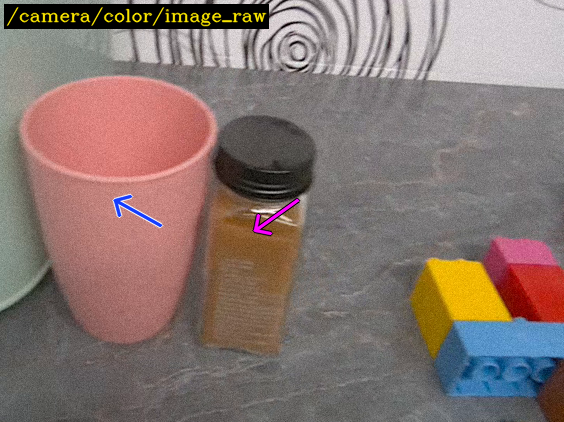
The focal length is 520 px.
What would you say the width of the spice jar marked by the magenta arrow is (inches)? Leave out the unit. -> 1.6
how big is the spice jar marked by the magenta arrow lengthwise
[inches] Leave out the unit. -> 4.3
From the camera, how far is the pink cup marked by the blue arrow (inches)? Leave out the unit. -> 7.5
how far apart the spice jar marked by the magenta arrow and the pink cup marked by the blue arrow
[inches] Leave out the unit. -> 2.3
